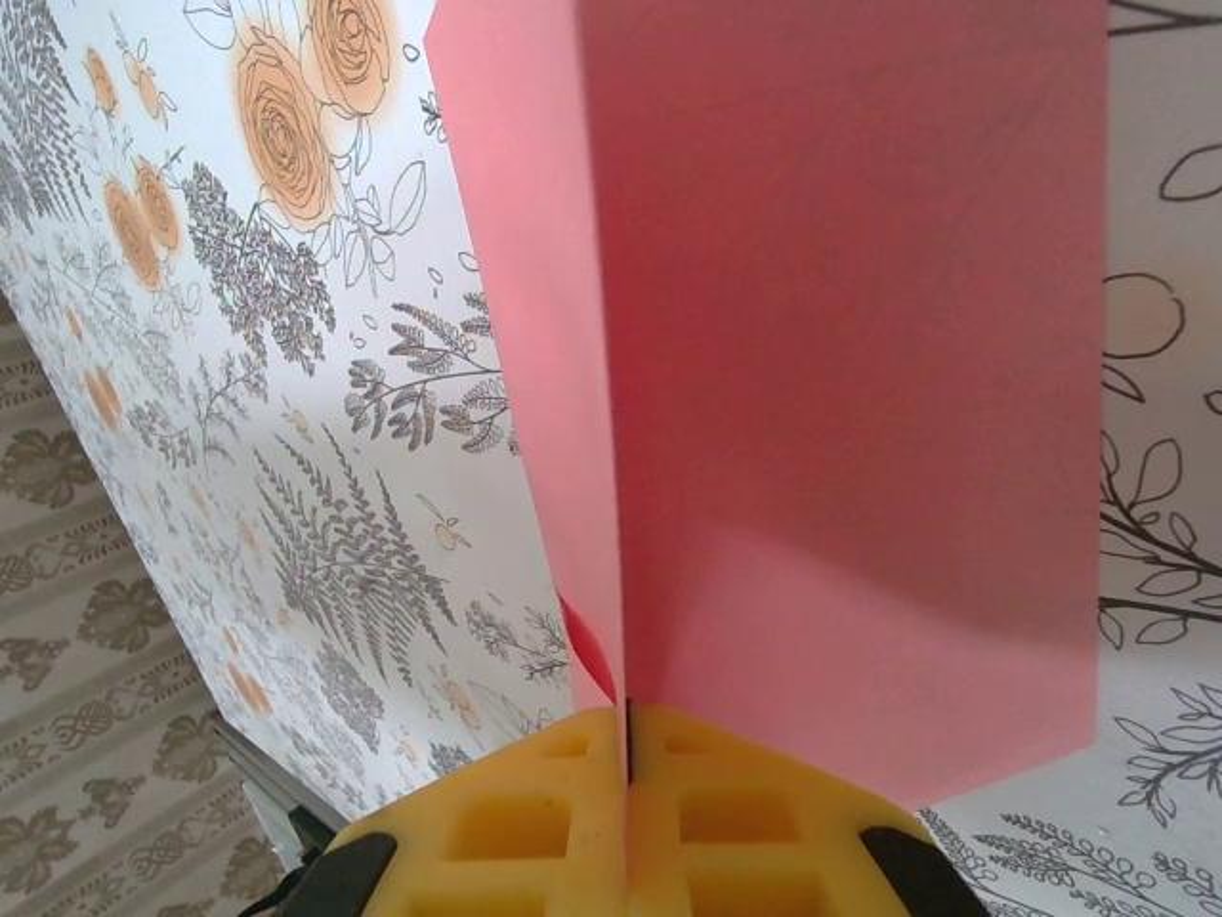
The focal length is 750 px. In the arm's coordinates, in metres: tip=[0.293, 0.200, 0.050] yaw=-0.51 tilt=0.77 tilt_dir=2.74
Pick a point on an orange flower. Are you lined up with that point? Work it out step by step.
Orange flower: at (277, 109)
Where the gripper would land if it went straight down: (782, 603)
Gap right in the picture ≈ -0.141 m
Gap up in the picture ≈ 0.064 m
Picture right, in the arm's axes = (cos(yaw), sin(yaw)) = (cos(-0.51), sin(-0.51)) = (0.873, -0.488)
Picture up, in the arm's axes = (-sin(yaw), cos(yaw)) = (0.488, 0.873)
Move = gap right × picture right + gap up × picture up = -0.141 × (0.873, -0.488) + 0.064 × (0.488, 0.873) = (-0.092, 0.125) m
Goal = tip + move = (0.293, 0.200) + (-0.092, 0.125) = (0.201, 0.325) m
Length of the move = √((-0.092)² + 0.125²) = 0.155 m
Lined up (within 0.02 m)? 0.155 ≥ 0.02, so no
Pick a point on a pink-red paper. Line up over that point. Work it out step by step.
Pink-red paper: at (791, 234)
Where the gripper would land if it went straight down: (782, 603)
Gap right in the picture ≈ -0.007 m
Gap up in the picture ≈ 0.055 m
Picture right, in the arm's axes = (cos(yaw), sin(yaw)) = (cos(-0.51), sin(-0.51)) = (0.873, -0.488)
Picture up, in the arm's axes = (-sin(yaw), cos(yaw)) = (0.488, 0.873)
Move = gap right × picture right + gap up × picture up = -0.007 × (0.873, -0.488) + 0.055 × (0.488, 0.873) = (0.021, 0.051) m
Goal = tip + move = (0.293, 0.200) + (0.021, 0.051) = (0.314, 0.251) m
Length of the move = √(0.021² + 0.051²) = 0.055 m
Lined up already (within 0.02 m)? 0.055 ≥ 0.02, so no
